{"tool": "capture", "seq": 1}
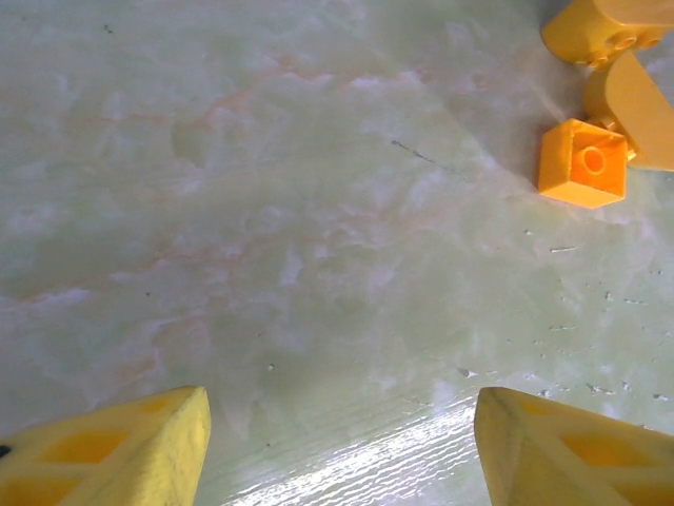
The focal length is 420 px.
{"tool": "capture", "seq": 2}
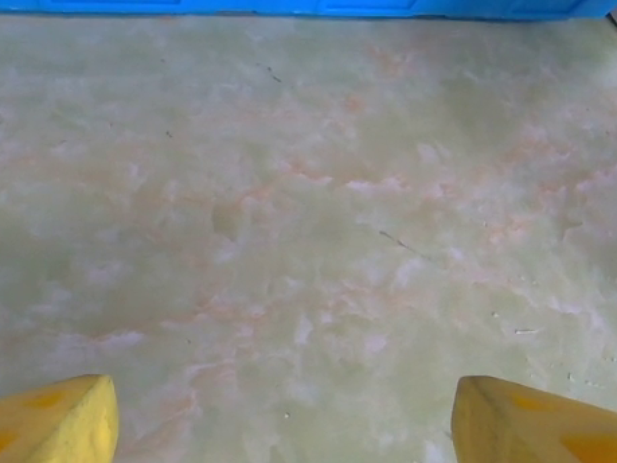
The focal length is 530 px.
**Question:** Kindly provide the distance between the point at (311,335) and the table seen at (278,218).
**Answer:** roughly 6.2 centimetres

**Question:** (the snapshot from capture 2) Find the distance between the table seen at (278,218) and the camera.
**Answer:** roughly 27.5 centimetres

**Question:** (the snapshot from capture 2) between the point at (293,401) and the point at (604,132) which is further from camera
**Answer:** the point at (604,132)

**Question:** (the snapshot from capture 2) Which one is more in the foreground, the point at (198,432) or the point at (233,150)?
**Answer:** the point at (198,432)

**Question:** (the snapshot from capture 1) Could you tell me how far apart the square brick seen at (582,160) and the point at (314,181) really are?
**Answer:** roughly 12.3 centimetres

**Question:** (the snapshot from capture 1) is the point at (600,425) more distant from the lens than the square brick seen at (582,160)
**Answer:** no

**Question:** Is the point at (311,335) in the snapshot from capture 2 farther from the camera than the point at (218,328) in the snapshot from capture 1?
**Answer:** yes

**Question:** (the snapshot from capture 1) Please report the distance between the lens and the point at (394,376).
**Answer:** roughly 17.3 centimetres

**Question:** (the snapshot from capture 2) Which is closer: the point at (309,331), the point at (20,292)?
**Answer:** the point at (20,292)

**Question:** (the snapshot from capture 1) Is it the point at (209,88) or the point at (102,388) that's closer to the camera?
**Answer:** the point at (102,388)

